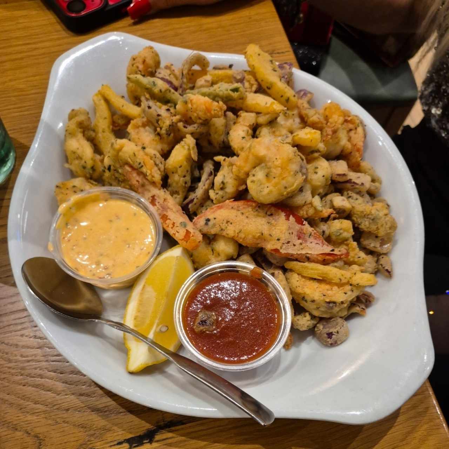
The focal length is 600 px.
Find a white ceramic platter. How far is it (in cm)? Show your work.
Position in the image: (288, 375)
Opposite edges: (30, 152), (420, 384)
Span in the image = √((420 - 30)² + (384 - 152)²) = 454 px
Actual span ≈ 25.9 cm
Distance = focal length · actual span / span in the image = 600 · 25.9 / 454 = 34.2 cm
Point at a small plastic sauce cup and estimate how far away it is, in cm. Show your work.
Position in the image: (111, 195)
Opposite edges: (61, 267), (154, 210)
Span in the image = √((154 - 61)² + (267 - 210)²) = 109 px
Actual span ≈ 6.6 cm
Distance = focal length · actual span / span in the image = 600 · 6.6 / 109 = 36.3 cm
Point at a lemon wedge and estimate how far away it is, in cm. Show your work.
Position in the image: (155, 307)
Opposite edges: (135, 372), (174, 247)
Span in the image = √((174 - 135)² + (372 - 247)²) = 131 px
Actual span ≈ 7.5 cm
Distance = focal length · actual span / span in the image = 600 · 7.5 / 131 = 34.4 cm
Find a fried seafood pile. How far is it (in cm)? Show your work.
Position in the image: (243, 176)
Opposite edges: (101, 87), (392, 270)
Span in the image = √((392 - 101)² + (270 - 87)²) = 344 px
Actual span ≈ 21.0 cm
Distance = focal length · actual span / span in the image = 600 · 21.0 / 344 = 36.6 cm
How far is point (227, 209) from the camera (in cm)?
35.6
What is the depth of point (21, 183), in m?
0.358
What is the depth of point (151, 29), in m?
0.476
